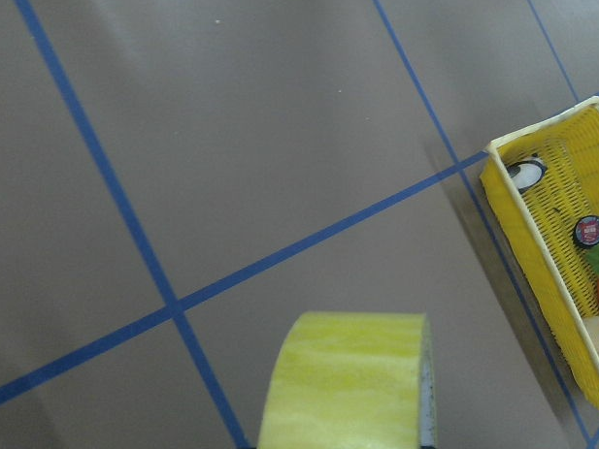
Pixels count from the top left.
The z-distance from the camera to the surface at (x=31, y=258) is 0.31 meters.
In the depth comparison of the surface at (x=512, y=303) and the surface at (x=588, y=47), the closer one is the surface at (x=512, y=303).
In this image, the depth of the surface at (x=60, y=298) is roughly 0.32 meters.
Relative to the camera, the surface at (x=483, y=340) sits at a depth of 0.52 meters.
A straight line from the surface at (x=483, y=340) to the surface at (x=148, y=388) would be 0.38 meters long.
From where the picture was taken, the surface at (x=148, y=388) is about 0.33 meters away.
From the lens, the surface at (x=84, y=400) is about 0.31 meters away.
